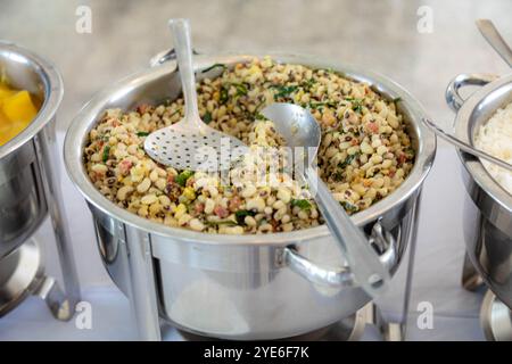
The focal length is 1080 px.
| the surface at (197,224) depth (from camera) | 1041 mm |
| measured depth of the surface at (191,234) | 1016 mm |
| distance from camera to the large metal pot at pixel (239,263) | 1025 mm |
